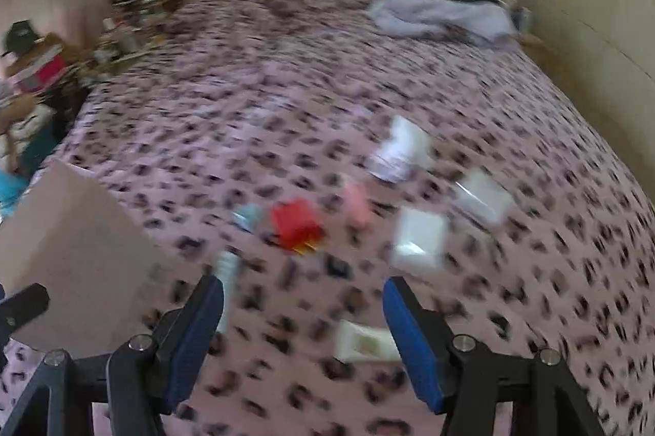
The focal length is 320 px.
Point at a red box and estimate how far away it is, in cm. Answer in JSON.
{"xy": [295, 224], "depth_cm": 39.3}
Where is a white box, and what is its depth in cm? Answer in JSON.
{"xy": [67, 246], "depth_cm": 24.9}
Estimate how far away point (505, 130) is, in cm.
52.4
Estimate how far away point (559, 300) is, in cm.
30.2
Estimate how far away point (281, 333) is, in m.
0.347
